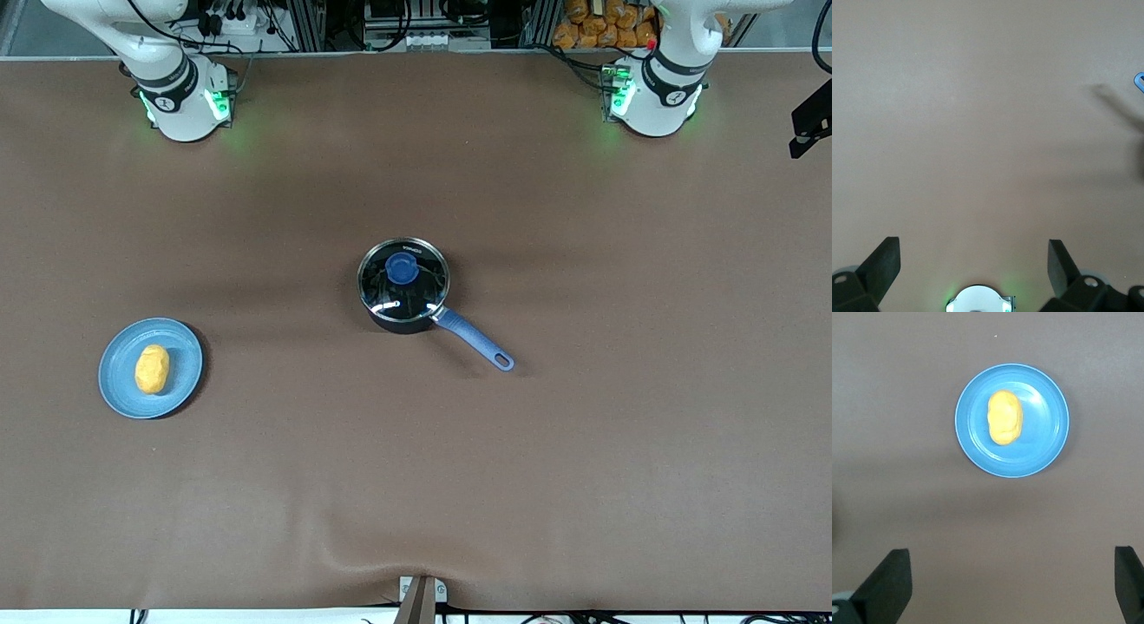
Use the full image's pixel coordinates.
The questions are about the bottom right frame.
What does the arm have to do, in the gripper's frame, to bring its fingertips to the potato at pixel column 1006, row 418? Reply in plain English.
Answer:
For the jaws to reach the potato at pixel column 1006, row 418, they need to travel 1.3 in to the left, 1.1 in up and 15.9 in forward.
